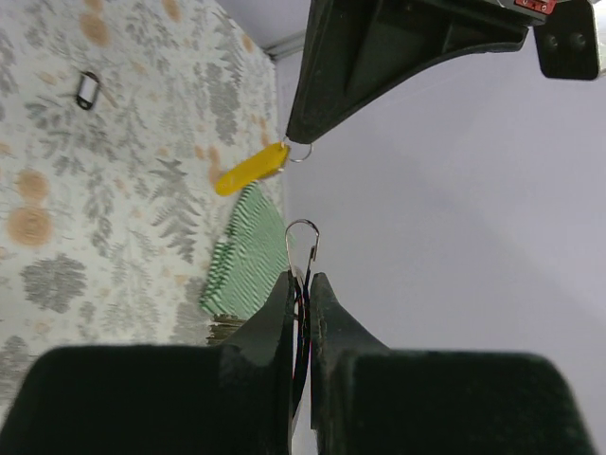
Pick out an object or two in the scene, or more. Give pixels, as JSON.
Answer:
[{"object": "yellow tag", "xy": [251, 170]}]

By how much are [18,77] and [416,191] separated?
642mm

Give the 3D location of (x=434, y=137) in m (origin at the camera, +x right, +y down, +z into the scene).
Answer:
(0.260, -0.191, 0.751)

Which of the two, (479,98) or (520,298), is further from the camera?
(479,98)

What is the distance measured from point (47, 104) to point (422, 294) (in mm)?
648

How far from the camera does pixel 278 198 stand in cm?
83.7

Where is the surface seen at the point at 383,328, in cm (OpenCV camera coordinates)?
(15.3, 19.3, 73.9)

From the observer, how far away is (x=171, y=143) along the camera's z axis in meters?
0.544

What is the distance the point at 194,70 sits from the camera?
620 millimetres

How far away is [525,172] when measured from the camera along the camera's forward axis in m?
0.670

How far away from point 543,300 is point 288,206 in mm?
542

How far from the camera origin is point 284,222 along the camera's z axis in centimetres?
84.8

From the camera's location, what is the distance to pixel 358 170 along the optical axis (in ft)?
2.663

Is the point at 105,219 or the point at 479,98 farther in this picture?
the point at 479,98

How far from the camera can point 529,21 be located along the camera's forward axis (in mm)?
167

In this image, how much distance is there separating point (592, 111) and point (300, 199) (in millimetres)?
575

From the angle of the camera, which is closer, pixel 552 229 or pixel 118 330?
pixel 118 330

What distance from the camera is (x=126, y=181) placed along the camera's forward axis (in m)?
0.461
